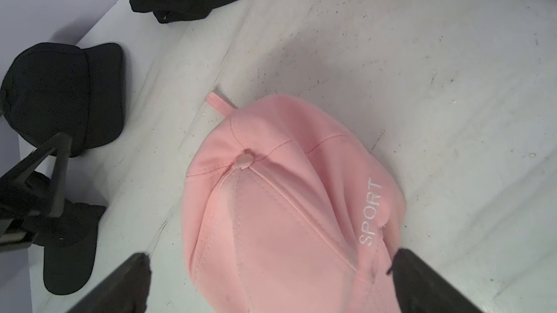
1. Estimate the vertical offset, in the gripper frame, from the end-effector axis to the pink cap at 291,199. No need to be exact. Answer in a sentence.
In the tool frame, the vertical correction needed to align with the pink cap at 291,199 is 3 centimetres down.
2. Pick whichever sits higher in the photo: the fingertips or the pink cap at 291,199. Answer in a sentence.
The pink cap at 291,199 is higher in the photo.
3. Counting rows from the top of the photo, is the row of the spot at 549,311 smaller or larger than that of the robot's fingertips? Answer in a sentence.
The row number is larger for the spot at 549,311.
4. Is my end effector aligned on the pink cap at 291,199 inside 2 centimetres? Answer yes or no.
No.
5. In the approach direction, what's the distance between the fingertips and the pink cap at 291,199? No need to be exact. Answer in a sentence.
Counting only the direction the gripper points, the pink cap at 291,199 is ahead of the jaw tips by 7 centimetres.
